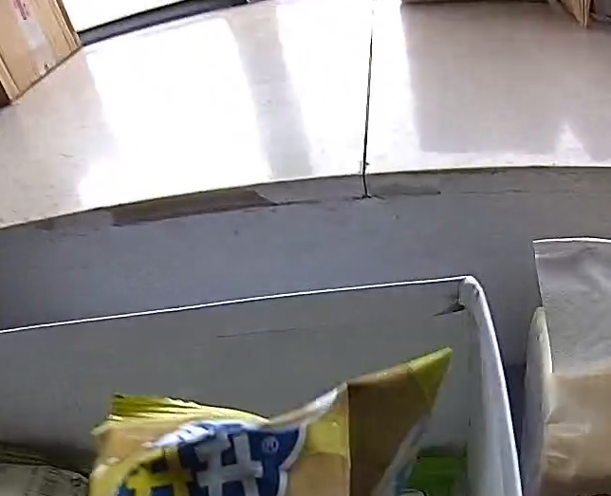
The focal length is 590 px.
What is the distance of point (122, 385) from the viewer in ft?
0.874

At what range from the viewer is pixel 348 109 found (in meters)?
0.359

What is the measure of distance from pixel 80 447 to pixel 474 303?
0.743 feet

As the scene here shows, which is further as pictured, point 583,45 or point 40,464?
point 583,45

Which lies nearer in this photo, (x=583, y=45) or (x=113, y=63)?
(x=583, y=45)

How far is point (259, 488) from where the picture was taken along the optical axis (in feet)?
0.302

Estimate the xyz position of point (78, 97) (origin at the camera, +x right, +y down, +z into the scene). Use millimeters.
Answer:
(-220, -160, 545)

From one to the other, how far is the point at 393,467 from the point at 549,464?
127 millimetres

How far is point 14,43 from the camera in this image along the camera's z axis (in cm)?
64.1

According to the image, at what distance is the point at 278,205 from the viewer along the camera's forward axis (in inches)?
11.84

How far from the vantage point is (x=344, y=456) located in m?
0.093

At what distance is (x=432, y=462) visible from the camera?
271 millimetres

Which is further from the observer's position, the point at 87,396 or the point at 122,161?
the point at 122,161

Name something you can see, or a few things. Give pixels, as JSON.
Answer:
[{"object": "window ledge", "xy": [240, 119]}]

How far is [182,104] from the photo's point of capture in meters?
0.433

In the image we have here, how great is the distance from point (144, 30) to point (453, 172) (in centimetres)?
61.8

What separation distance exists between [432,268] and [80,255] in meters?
0.204

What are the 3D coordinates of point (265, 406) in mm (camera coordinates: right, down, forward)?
(-18, 73, 264)
